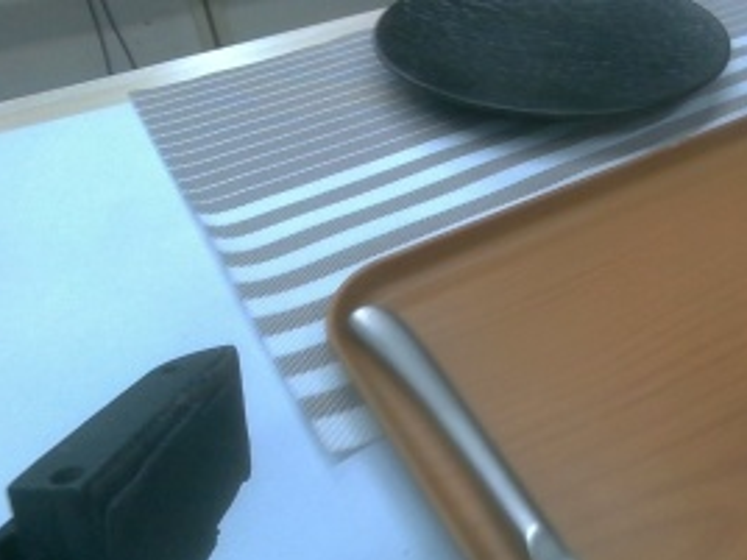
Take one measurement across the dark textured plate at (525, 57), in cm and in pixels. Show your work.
Physical size: about 19.2 cm
Opposite edges: (380, 58), (726, 58)
Size in pixels = 726 - 380 = 346 px
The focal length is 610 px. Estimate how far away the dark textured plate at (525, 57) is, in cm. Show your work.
Depth = focal length * physical size / size in pixels = 610 * 19.2 / 346 = 33.8 cm
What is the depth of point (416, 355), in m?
0.213
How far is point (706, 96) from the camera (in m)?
0.345
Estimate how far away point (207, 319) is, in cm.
23.4
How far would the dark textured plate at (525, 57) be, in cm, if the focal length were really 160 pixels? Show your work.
Depth = focal length * physical size / size in pixels = 160 * 19.2 / 346 = 8.9 cm
